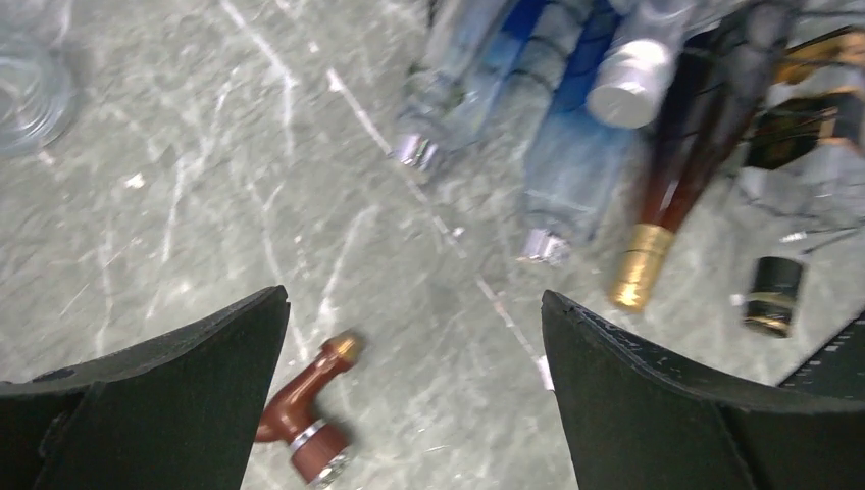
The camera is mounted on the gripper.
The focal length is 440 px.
Is the gold cap at (650, 245) leftward or rightward of the gripper? Reply in plain English.
Relative to the end effector, the gold cap at (650, 245) falls on the right.
Is the gripper going to be short of the gold cap at (650, 245) even after moving 2 inches in the direction it points? Return a boolean.
true
How far away from the viewer does the brown tap sit? Reply in plain English.
Along the camera's viewing axis, the brown tap is 11.9 inches out.
hmm, the brown tap... left of my hand or right? Reply in plain English.
Aligning the TCP with the brown tap requires a shift to the left.
lateral offset of the amber bottle at (719, 87) from the gripper fingers? Reply in plain English.
The side offset from the fingertips to the amber bottle at (719, 87) works out to 8.7 inches right.
In gripper-forward terms, how far away is the amber bottle at (719, 87) from the tips? Reply in plain English.
The approach-axis offset between the TCP and the amber bottle at (719, 87) is 8.7 inches.
